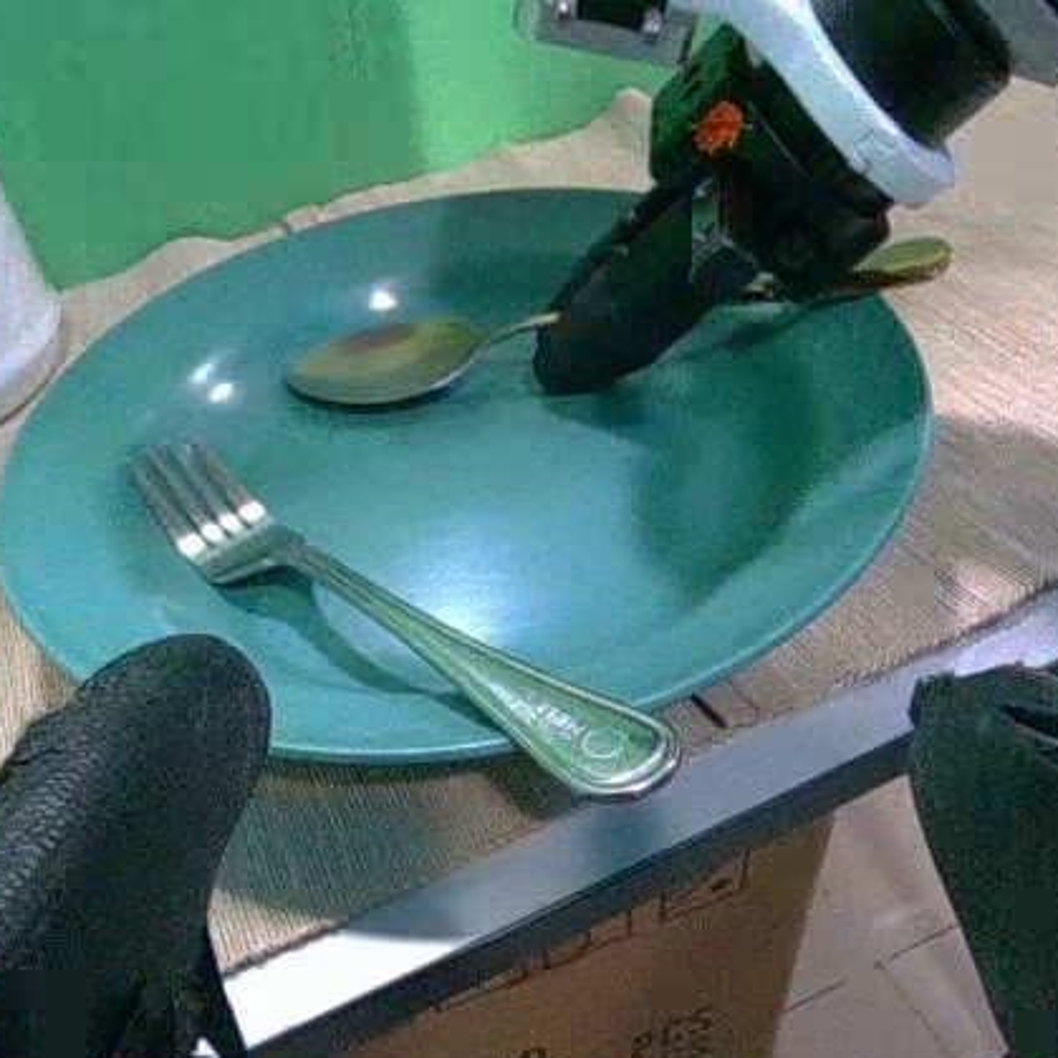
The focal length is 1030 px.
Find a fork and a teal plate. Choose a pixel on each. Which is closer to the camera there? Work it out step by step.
Fork: at (382, 612), depth ≈ 21.4 cm
Teal plate: at (695, 544), depth ≈ 25.2 cm
Comparison: 21.4 < 25.2
Closer: fork
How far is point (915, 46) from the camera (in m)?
0.199
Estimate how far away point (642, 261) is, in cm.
25.4
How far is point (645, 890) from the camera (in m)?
0.215
